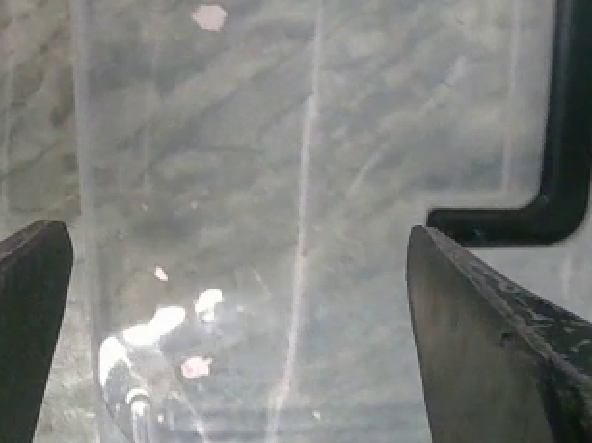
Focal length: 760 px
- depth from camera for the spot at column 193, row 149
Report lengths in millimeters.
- About 192 mm.
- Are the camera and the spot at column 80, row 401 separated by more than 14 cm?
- Yes.
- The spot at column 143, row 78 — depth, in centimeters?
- About 18.5 cm.
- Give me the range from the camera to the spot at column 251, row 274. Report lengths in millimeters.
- About 205 mm.
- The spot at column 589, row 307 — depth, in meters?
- About 0.222 m.
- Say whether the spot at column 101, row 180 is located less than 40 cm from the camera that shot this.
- Yes.
